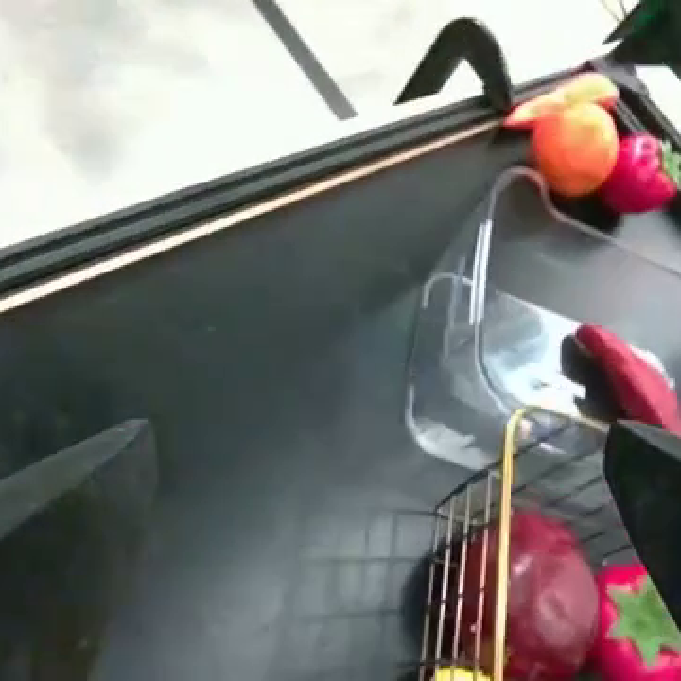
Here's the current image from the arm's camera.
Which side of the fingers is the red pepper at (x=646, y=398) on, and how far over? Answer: Right 21.3 cm
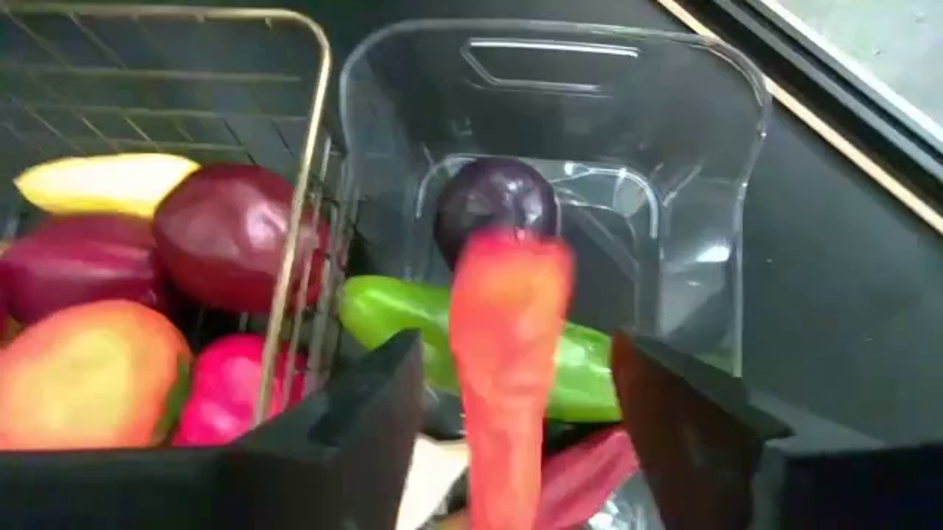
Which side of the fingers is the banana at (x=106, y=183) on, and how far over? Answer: Left 22.1 cm
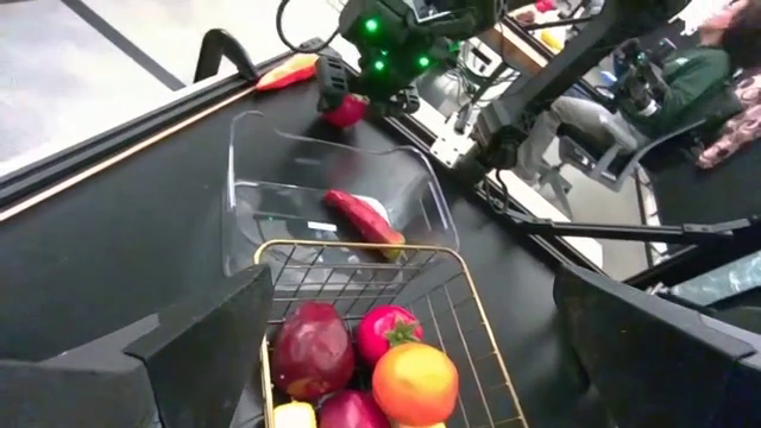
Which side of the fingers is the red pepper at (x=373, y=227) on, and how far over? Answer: Left 2.3 cm
